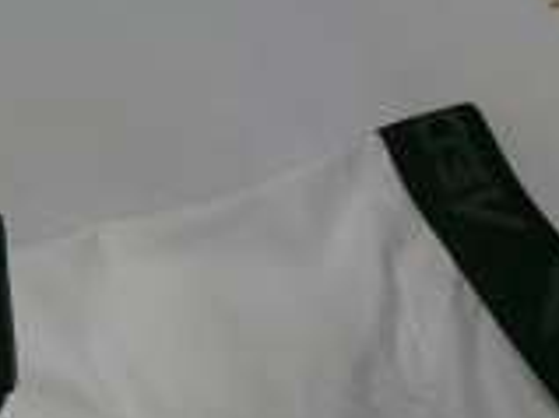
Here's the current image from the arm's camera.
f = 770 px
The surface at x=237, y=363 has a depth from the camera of 22.6 cm.
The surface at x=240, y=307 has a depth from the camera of 23.6 cm.
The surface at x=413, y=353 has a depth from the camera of 22.4 cm.
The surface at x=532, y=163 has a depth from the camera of 26.1 cm.
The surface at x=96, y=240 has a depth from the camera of 25.2 cm.
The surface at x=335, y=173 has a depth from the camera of 25.8 cm.
